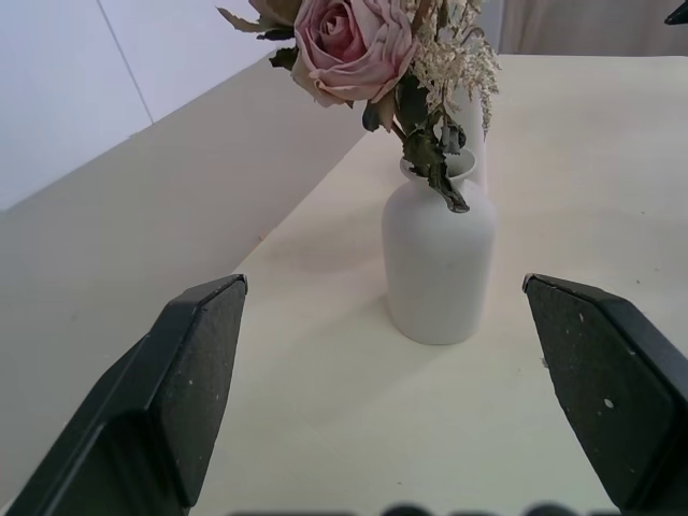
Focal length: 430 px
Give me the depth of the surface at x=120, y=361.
approx. 6.4 centimetres
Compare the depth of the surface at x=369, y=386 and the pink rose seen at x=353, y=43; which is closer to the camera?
the pink rose seen at x=353, y=43
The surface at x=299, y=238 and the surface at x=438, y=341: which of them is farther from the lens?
the surface at x=299, y=238
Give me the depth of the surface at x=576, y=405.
approx. 8.2 centimetres
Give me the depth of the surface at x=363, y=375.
approx. 31.0 centimetres
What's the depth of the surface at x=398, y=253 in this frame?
approx. 27.4 centimetres
